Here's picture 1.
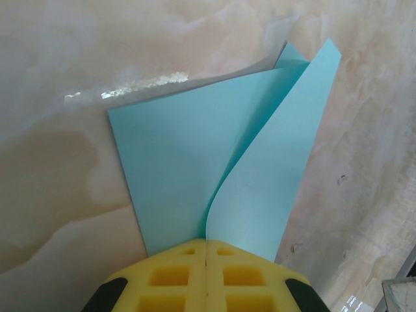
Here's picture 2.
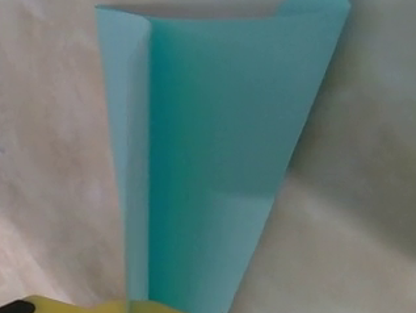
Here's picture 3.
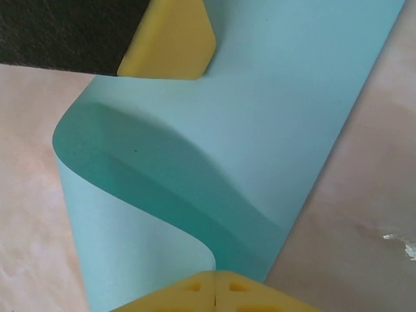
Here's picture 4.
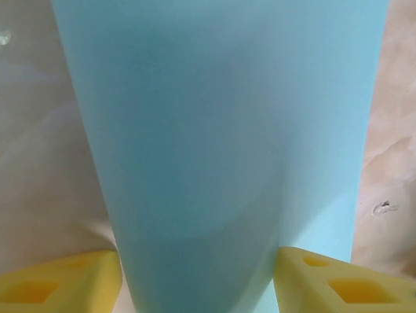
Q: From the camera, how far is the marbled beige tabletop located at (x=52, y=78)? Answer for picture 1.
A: 5.4 cm
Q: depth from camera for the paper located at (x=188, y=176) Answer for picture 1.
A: 8.3 cm
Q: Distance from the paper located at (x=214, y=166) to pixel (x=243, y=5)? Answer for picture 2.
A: 4.0 cm
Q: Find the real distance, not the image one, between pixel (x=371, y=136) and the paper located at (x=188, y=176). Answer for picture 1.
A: 15.3 cm
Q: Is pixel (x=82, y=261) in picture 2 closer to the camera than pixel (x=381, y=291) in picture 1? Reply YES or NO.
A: YES
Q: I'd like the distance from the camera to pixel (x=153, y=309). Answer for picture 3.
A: 6.8 cm
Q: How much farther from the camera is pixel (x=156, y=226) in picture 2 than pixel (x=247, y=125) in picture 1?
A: 5.8 cm
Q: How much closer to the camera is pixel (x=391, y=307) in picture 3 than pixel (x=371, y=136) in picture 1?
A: 8.0 cm
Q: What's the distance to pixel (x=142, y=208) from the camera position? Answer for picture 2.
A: 15.3 cm
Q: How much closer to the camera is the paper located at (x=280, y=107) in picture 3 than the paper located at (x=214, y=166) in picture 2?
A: 2.1 cm
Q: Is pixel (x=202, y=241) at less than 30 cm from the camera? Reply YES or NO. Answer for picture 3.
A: YES
